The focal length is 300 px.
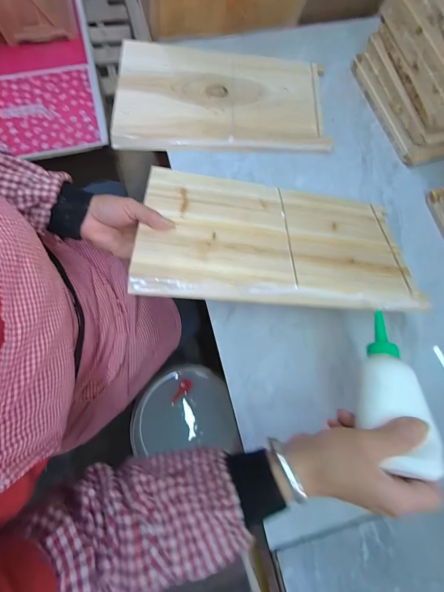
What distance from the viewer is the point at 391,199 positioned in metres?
0.539

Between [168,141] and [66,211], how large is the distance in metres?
0.220

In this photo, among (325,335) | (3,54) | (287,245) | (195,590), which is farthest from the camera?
(3,54)

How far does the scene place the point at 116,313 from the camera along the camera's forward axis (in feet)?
1.686

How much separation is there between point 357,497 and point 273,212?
12.87 inches

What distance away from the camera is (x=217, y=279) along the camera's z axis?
36.7 centimetres

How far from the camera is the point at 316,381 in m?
0.450

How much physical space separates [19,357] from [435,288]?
57.8cm

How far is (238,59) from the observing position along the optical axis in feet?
1.637

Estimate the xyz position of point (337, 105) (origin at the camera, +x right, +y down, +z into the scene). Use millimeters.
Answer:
(218, -369, 572)

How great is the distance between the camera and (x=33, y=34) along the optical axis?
74.0cm

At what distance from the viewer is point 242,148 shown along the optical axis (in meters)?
0.497

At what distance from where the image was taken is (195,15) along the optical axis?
0.501 meters

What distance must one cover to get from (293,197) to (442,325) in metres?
0.294

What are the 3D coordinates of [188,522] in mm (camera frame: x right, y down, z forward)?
(-33, 194, 294)

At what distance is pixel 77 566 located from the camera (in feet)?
0.810

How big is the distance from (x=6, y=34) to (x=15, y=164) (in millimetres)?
809

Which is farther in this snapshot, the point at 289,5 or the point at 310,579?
the point at 289,5

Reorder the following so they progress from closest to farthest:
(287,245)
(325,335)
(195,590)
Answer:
(287,245) → (325,335) → (195,590)

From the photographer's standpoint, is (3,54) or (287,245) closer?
(287,245)

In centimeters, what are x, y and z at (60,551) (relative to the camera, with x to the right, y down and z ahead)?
(-12.7, 19.3, 24.8)

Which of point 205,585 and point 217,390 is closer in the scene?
point 205,585

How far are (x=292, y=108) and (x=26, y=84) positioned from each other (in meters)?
0.771
